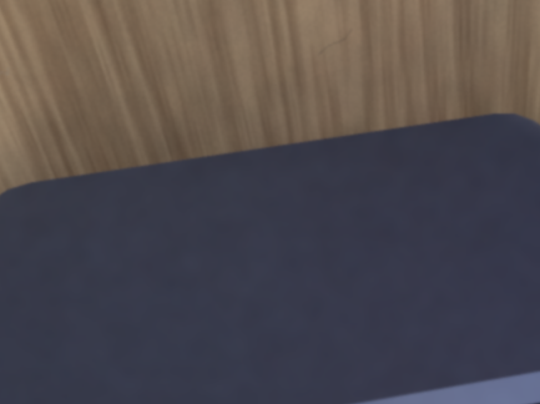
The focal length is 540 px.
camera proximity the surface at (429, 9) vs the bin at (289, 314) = the bin at (289, 314)
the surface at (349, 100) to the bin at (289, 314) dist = 77 mm
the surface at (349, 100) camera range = 154 mm
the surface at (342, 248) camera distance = 115 mm
